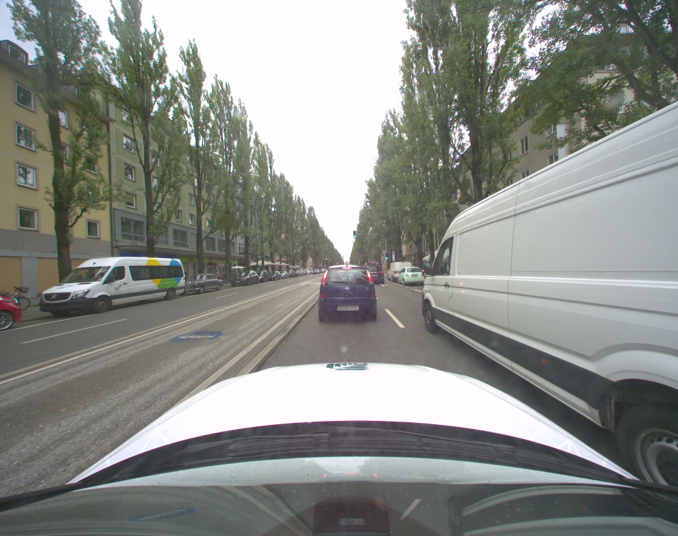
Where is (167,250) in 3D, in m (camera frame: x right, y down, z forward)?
(-20.60, -1.81, 29.58)

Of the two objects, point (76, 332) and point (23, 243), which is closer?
point (76, 332)

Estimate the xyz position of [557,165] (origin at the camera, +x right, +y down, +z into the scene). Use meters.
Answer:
(2.04, -0.95, 2.42)

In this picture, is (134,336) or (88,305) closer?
(134,336)

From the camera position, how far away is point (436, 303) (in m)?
5.42

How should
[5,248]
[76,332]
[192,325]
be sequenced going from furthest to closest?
[5,248] > [76,332] > [192,325]

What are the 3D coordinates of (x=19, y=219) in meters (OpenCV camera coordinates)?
(-22.18, -3.14, 17.34)

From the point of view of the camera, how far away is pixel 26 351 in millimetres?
5360

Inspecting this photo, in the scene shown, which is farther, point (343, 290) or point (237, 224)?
point (237, 224)

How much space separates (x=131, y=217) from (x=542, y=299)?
34037 mm

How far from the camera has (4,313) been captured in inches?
319

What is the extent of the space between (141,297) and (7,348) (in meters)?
8.19

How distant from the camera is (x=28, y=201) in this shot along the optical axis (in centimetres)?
1782

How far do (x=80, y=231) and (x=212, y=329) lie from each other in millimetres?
24556

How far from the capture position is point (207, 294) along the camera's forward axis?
60.9 feet

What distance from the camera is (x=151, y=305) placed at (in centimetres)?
1331

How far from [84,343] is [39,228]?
69.1 feet

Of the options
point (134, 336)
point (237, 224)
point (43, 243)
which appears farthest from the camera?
point (237, 224)

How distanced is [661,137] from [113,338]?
9.14 metres

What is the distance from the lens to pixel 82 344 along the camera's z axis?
581 centimetres

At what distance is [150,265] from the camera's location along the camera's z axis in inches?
556

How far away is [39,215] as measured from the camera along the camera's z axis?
18.5 metres

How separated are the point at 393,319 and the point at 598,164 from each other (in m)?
5.84
